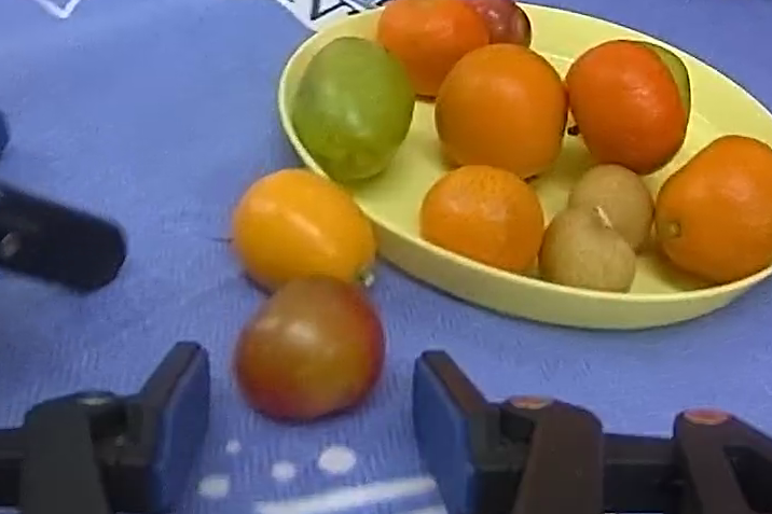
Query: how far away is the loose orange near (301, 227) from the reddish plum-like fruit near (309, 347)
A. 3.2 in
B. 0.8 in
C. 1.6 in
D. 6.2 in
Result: C
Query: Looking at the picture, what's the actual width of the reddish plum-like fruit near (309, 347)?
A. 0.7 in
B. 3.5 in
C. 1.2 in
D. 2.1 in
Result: C
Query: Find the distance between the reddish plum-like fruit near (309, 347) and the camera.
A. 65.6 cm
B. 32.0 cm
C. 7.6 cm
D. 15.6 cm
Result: D
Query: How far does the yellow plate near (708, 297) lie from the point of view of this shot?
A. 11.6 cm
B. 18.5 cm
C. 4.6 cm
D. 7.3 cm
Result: B
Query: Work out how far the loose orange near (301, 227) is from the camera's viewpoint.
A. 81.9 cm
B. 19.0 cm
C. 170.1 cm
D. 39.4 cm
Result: B
